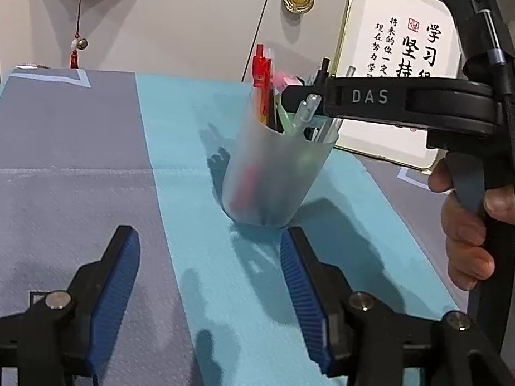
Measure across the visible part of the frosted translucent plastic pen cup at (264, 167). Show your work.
Physical span ≈ 6.7 cm
Edges: (231, 154), (310, 187)
Apparent span = √((310 - 231)² + (187 - 154)²) = 86 px
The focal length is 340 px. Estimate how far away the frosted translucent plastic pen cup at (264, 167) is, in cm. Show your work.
Distance = focal length × physical span / apparent span = 340 × 6.7 / 86 = 26.5 cm
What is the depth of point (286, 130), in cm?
22.6
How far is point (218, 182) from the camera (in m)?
0.311
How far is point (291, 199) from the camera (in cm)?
26.1
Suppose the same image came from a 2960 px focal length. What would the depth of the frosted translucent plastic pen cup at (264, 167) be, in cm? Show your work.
Distance = focal length × physical span / apparent span = 2960 × 6.7 / 86 = 230.6 cm
